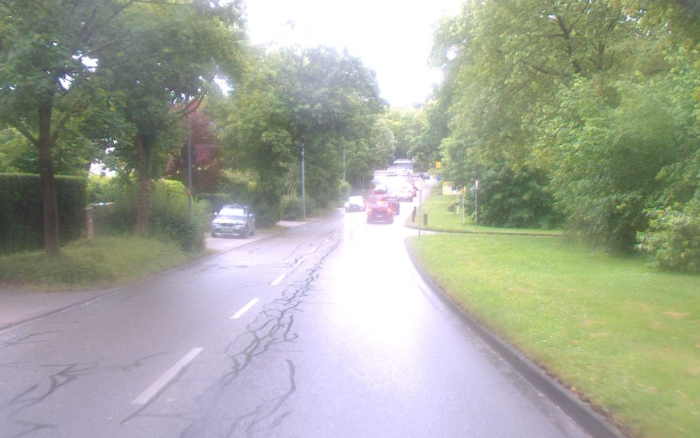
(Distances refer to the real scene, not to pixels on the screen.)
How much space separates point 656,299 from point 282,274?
11380mm

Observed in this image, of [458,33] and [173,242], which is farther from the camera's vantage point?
[458,33]

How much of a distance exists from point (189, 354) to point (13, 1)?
852cm

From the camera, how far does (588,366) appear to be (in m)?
7.85

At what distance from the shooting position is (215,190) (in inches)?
2006

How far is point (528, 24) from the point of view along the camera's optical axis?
34.3m

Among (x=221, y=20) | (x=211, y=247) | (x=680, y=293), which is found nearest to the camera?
(x=680, y=293)

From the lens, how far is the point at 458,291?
15.9 meters

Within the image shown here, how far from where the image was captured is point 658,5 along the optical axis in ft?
53.7

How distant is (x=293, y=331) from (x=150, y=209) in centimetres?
1634

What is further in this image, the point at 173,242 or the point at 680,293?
the point at 173,242

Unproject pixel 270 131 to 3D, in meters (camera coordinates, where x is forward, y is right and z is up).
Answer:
(47.53, -4.37, 4.61)

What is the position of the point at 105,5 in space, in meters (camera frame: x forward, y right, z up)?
(15.48, -4.39, 3.67)

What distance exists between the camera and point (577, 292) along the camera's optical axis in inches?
576

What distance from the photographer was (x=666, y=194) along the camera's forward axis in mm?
21311

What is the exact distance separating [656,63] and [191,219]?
16.8m

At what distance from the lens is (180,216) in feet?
93.6

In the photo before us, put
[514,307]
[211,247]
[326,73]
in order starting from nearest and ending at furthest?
[514,307]
[211,247]
[326,73]

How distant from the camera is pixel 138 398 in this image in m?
7.48

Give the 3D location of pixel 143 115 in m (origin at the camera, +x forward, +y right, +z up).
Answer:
(26.07, -6.23, 2.98)

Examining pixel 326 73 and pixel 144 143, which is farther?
pixel 326 73

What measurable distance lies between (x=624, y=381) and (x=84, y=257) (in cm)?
1654

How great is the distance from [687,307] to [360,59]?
3900 centimetres
